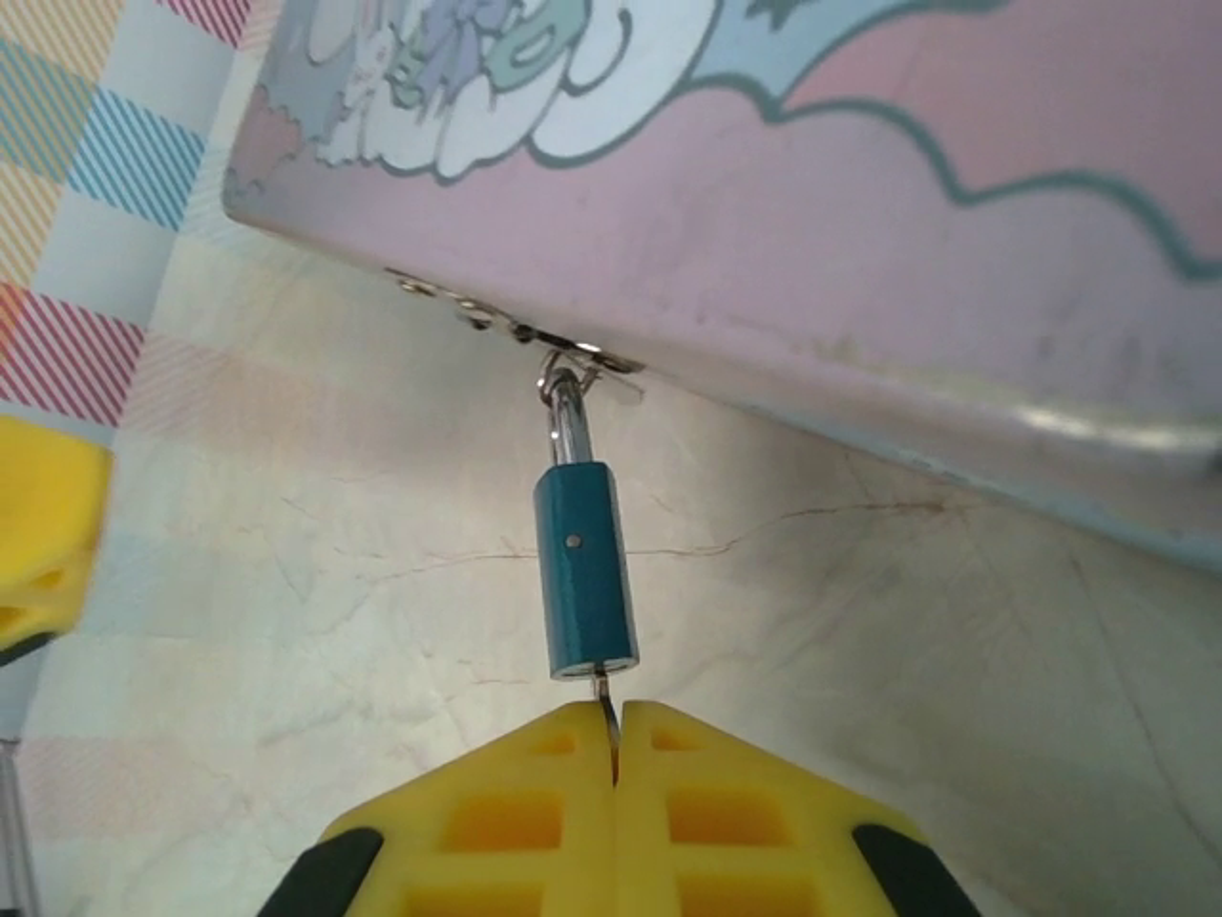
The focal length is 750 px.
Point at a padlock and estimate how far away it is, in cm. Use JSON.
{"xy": [583, 575], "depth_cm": 8.9}
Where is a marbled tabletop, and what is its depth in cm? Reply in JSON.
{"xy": [289, 575], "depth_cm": 26.4}
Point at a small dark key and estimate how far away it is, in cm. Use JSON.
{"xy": [606, 694], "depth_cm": 9.0}
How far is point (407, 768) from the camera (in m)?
0.18
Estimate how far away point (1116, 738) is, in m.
0.09
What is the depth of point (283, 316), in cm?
34.2
